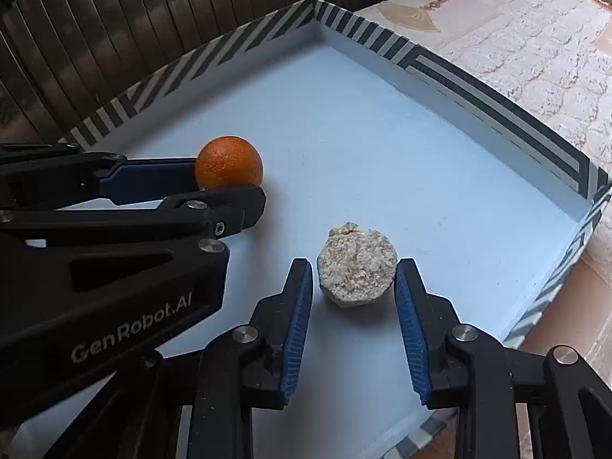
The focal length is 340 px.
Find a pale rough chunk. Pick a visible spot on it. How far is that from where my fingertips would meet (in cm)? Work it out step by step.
Where the fingertips would meet: at (349, 278), depth ≈ 12.9 cm
Pale rough chunk: at (355, 261), depth ≈ 11.8 cm
Ahead = object depth − fingertip depth = 11.8 − 12.9 = -1.1 cm
Right of the fingertips ≈ 0.2 cm
Down from the fingertips ≈ -0.9 cm
Total distance = √(ahead² + right² + down²) = √((-1.1)² + 0.2² + (-0.9)²) = 1.4 cm
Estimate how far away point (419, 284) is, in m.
0.101
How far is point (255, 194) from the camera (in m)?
0.140
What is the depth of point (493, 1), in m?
0.295
